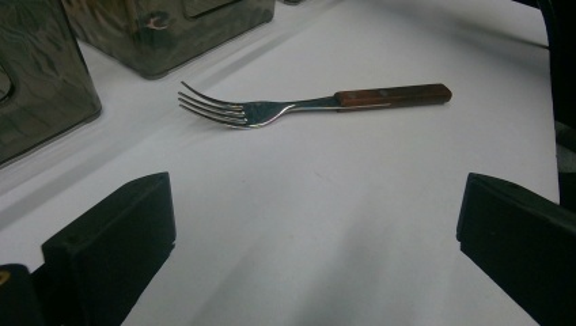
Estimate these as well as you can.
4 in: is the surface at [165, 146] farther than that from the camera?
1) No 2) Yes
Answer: 2) Yes
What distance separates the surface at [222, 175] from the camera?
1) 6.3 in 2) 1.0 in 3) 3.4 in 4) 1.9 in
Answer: 1) 6.3 in
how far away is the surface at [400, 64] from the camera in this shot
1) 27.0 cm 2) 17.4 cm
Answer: 1) 27.0 cm
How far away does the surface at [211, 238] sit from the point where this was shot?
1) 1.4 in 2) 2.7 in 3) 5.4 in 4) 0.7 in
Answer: 3) 5.4 in
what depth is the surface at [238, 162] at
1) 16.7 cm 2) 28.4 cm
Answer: 1) 16.7 cm
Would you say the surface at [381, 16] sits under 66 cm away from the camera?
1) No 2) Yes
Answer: 2) Yes
